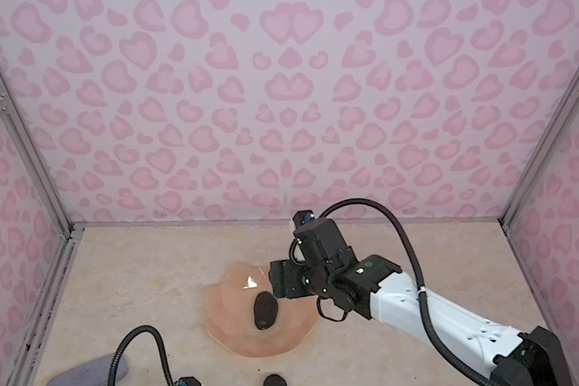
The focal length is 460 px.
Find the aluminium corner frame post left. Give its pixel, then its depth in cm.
(46, 175), 113.2 cm
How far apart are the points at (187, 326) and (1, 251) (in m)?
0.43
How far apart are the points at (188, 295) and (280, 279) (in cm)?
35.5
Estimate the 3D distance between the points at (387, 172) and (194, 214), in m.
0.52
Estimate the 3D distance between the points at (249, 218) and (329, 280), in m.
0.59
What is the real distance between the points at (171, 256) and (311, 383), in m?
0.49
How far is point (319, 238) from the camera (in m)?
0.67
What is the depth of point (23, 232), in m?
1.09
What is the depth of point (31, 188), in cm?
112.0
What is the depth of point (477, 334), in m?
0.52
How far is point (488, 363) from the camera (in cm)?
49.7
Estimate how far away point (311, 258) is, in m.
0.70
